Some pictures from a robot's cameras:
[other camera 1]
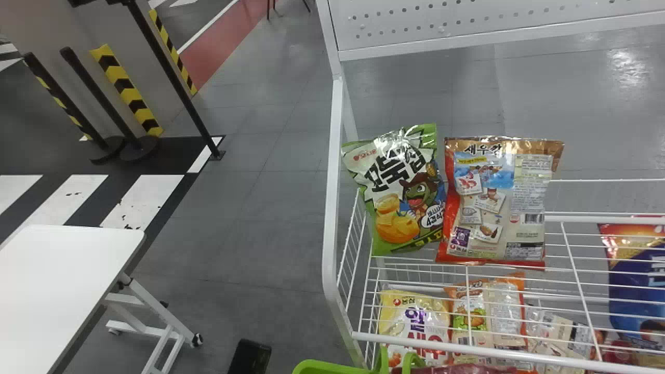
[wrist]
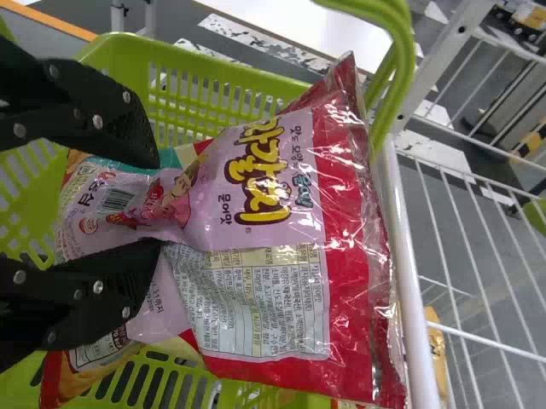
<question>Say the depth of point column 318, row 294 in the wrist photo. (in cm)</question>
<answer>12.9 centimetres.</answer>
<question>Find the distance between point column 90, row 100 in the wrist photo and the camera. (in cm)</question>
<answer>12.4 centimetres.</answer>
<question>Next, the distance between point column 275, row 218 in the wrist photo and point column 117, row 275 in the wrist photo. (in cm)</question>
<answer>6.7 centimetres.</answer>
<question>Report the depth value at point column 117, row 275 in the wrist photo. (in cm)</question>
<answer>13.3 centimetres.</answer>
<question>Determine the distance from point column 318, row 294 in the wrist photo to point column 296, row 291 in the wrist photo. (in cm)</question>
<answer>0.9 centimetres.</answer>
